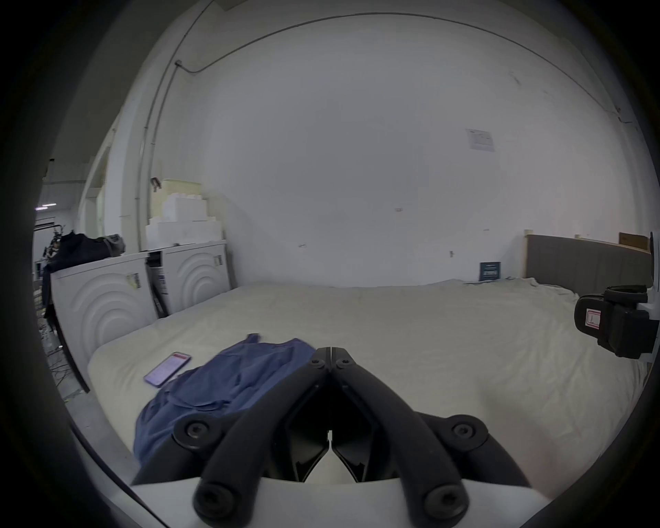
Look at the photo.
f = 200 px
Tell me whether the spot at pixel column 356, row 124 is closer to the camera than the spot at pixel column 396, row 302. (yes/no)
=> No.
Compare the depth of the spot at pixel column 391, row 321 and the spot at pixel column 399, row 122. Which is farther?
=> spot at pixel column 399, row 122
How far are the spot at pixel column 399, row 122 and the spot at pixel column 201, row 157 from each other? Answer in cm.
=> 171.1
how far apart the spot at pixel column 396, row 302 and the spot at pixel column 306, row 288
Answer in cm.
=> 55.3
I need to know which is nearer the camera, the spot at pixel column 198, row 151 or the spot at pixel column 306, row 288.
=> spot at pixel column 306, row 288
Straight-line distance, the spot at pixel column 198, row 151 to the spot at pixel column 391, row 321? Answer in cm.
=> 210.8
